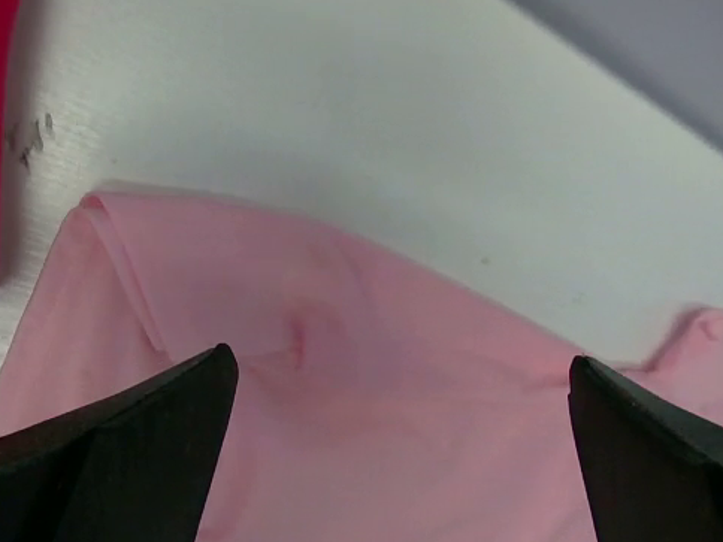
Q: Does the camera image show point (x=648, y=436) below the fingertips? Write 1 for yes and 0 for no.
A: 1
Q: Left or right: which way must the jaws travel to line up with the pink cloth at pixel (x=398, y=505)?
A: left
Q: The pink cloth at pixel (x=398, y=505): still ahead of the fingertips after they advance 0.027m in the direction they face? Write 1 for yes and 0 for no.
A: 1
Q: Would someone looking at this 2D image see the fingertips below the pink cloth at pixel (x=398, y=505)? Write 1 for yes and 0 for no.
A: 0
